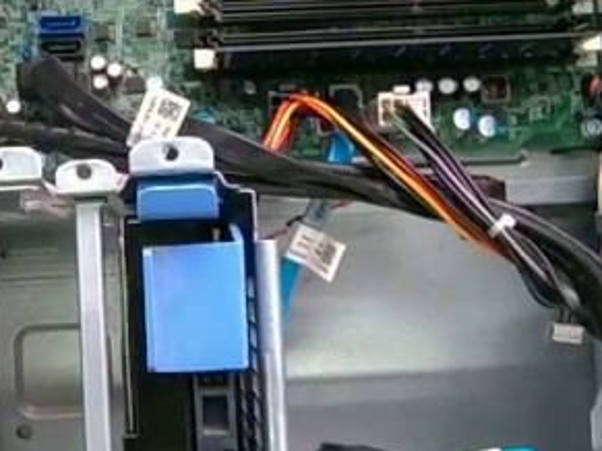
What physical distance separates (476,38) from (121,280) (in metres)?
0.174

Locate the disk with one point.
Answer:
[195, 309]

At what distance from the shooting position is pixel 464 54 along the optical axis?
1.018 ft

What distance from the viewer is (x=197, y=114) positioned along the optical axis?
306mm

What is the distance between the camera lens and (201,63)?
0.291 m

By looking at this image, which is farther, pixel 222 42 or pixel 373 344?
pixel 373 344

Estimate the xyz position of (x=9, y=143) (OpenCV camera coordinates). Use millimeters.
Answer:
(-102, -29, 276)

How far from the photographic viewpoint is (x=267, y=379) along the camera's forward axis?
0.589 feet

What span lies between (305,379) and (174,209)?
7.00 inches

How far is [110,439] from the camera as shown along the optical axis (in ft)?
0.551

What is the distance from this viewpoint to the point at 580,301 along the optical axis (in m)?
0.259

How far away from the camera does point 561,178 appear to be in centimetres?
33.6

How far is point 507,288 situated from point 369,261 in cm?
5.7

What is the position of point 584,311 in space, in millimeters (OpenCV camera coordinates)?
(84, 26, 256)

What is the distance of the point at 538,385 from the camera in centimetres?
34.2

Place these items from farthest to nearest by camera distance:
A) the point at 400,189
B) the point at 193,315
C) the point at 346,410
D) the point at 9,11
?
the point at 346,410, the point at 9,11, the point at 400,189, the point at 193,315

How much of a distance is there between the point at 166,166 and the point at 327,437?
0.193 m

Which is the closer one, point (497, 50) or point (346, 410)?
point (497, 50)
